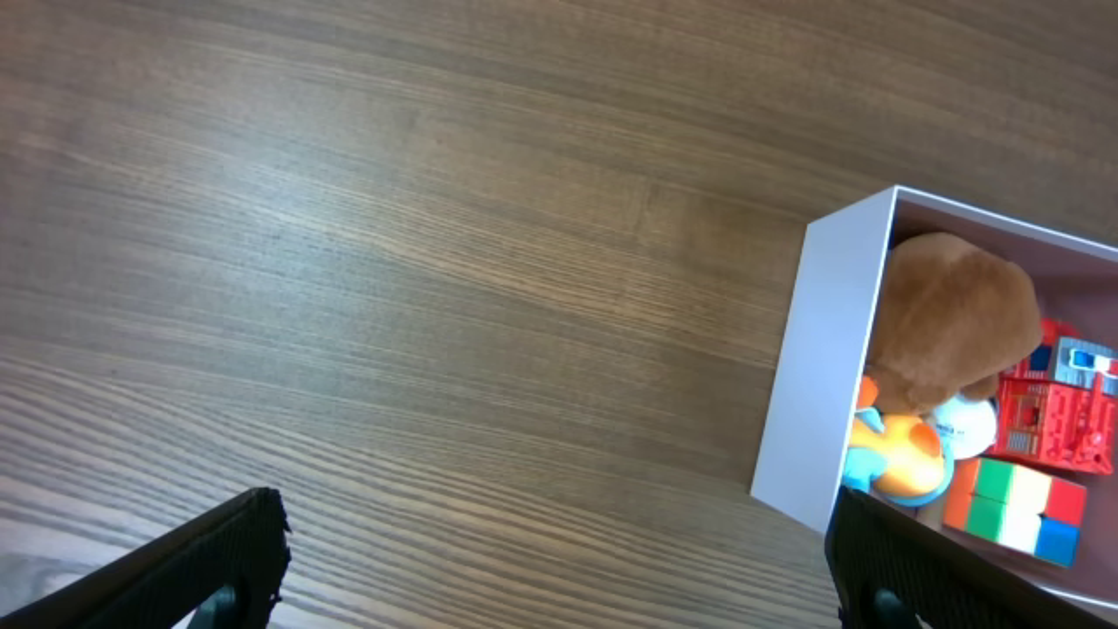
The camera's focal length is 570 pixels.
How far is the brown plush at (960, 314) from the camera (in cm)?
32.6
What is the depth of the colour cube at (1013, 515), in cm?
33.7
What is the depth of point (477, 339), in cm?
37.1
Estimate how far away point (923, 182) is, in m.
0.41
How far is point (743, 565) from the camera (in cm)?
37.3
